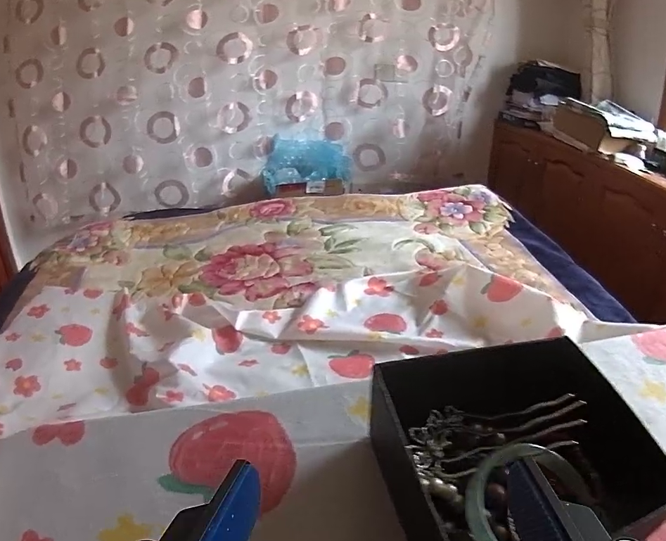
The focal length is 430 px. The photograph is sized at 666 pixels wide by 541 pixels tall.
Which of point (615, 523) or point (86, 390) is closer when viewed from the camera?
point (615, 523)

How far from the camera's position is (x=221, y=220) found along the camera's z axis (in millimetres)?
1265

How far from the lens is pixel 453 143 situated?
2078 mm

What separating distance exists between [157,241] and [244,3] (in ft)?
3.839

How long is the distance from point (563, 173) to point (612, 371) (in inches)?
64.61

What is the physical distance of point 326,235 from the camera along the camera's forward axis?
1.176 meters

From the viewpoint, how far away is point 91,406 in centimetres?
57.2

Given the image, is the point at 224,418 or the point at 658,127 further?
the point at 658,127

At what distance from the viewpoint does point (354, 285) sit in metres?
0.925

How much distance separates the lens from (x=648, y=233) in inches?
48.18

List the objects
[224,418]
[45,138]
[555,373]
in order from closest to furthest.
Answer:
[555,373], [224,418], [45,138]

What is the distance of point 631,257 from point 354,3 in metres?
1.565

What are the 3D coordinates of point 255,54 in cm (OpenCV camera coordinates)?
(-35.8, -96.4, 172.8)

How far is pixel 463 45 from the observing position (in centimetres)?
183.7

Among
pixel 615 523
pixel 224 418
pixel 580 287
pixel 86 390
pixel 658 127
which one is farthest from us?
pixel 658 127

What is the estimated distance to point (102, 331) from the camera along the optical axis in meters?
0.773

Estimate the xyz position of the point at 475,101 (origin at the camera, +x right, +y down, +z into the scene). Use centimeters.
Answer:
(68.7, -88.7, 200.7)

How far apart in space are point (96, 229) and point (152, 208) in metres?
0.758

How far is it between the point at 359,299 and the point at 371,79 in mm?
1393

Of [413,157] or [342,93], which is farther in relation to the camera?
[413,157]

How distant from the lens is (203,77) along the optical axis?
67.51 inches

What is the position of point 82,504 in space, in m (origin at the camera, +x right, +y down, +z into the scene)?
(-0.152, 0.125, 0.194)

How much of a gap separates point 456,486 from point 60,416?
0.578 meters
